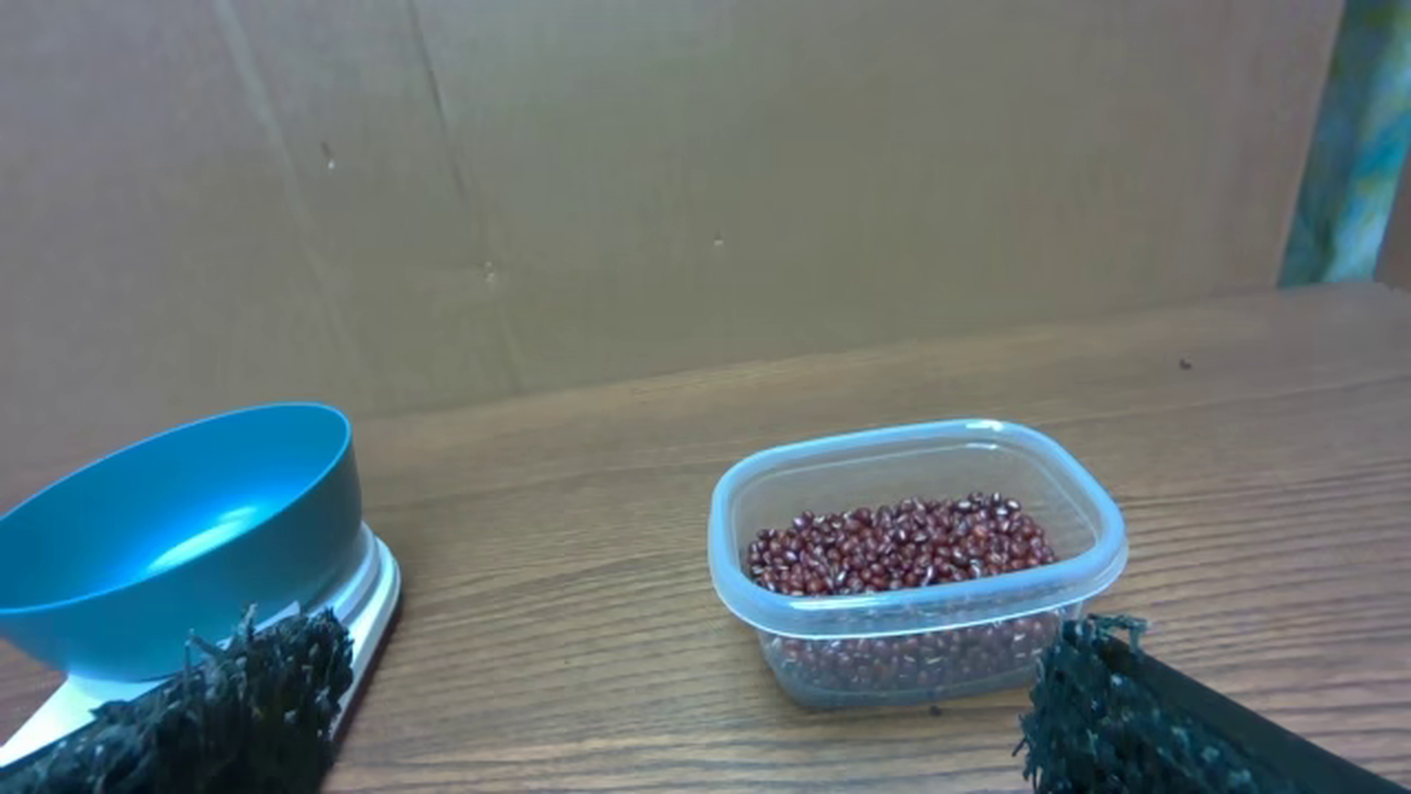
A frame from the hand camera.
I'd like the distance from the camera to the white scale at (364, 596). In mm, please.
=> About 370 millimetres
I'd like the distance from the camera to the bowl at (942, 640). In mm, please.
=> About 263 millimetres
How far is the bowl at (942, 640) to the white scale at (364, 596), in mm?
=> About 285 millimetres
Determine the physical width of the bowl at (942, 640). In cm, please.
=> About 15.1 centimetres
